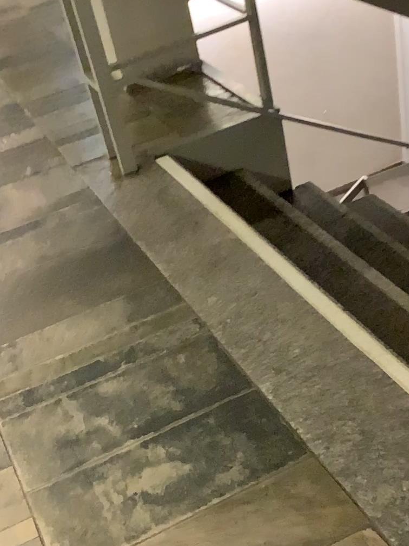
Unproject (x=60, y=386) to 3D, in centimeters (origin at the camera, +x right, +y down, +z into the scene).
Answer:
(-36, 29, 220)

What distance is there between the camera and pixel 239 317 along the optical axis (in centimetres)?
230

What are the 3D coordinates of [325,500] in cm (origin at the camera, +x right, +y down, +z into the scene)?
(24, 46, 170)

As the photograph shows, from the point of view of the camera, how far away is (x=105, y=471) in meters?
1.90

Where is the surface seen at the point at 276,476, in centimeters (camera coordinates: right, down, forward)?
(15, 43, 179)

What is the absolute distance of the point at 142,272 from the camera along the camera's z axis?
260 cm

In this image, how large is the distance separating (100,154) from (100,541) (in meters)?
1.91

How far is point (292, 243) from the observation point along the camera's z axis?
279cm

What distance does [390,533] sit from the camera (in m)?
1.60

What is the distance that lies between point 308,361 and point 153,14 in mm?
2128

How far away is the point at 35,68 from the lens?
4462mm

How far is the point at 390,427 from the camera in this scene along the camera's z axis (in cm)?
184

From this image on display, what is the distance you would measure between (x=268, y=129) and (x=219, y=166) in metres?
0.32

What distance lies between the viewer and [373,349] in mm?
2071

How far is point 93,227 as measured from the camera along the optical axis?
114 inches
